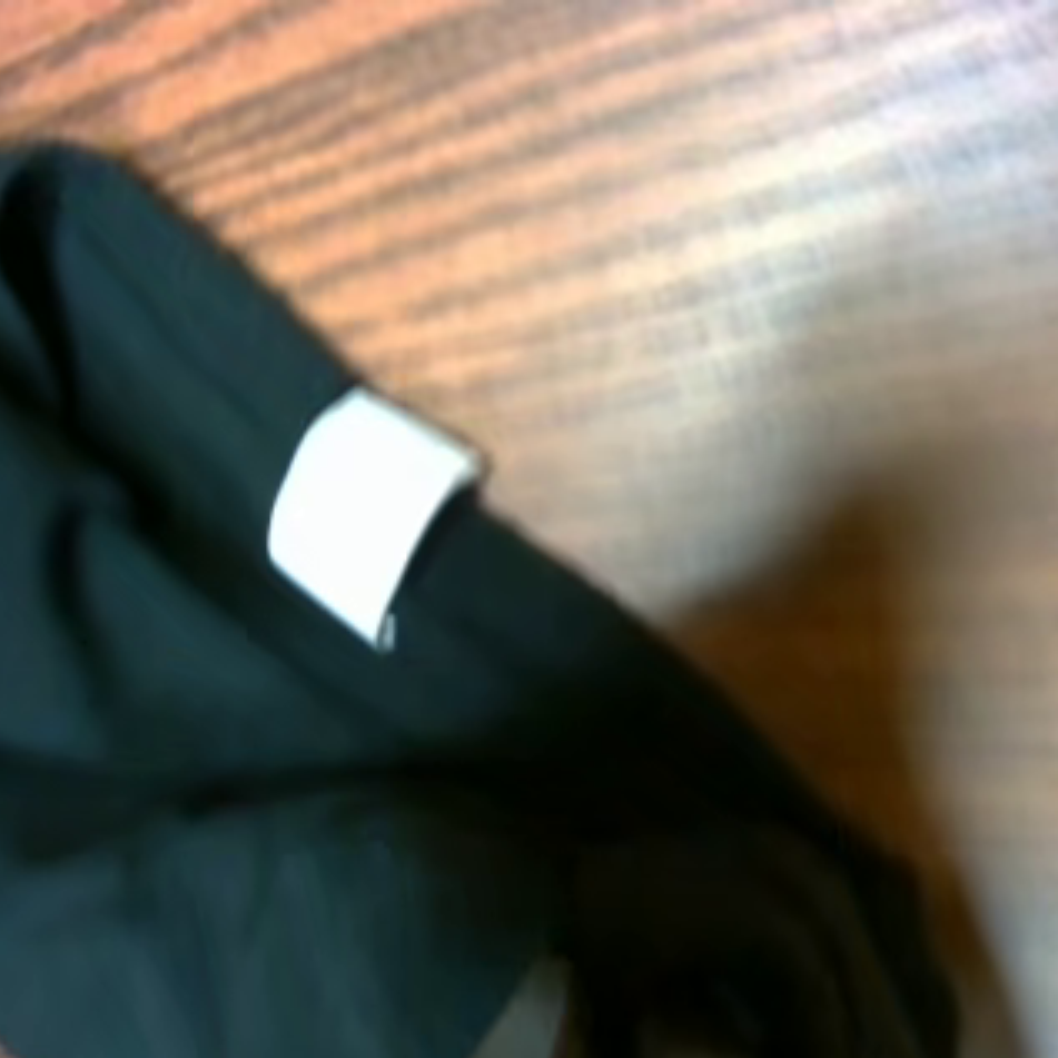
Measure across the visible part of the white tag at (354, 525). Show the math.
Real span ≈ 3.6 cm
Edges: (315, 600), (413, 414)
Span in the image = √((413 - 315)² + (600 - 414)²) = 210 px
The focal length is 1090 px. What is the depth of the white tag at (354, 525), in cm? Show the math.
Distance from the camera = focal length × real span / span in the image = 1090 × 3.6 / 210 = 18.7 cm
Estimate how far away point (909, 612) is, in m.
0.175
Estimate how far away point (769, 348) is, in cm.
17.1
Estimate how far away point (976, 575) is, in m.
0.171
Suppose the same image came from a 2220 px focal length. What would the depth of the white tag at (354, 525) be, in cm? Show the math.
Distance from the camera = focal length × real span / span in the image = 2220 × 3.6 / 210 = 38.1 cm
